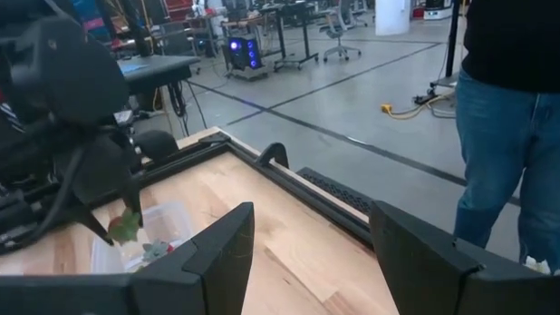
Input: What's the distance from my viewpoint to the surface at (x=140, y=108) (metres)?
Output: About 3.535 metres.
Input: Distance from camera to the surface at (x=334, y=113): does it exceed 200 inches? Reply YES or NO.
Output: NO.
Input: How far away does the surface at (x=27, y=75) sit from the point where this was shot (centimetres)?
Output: About 20.8 centimetres.
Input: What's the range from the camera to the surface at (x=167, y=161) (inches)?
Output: About 25.7 inches.
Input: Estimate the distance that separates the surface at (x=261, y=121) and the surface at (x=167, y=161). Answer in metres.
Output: About 2.471 metres.
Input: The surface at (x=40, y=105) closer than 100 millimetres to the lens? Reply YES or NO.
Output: NO.
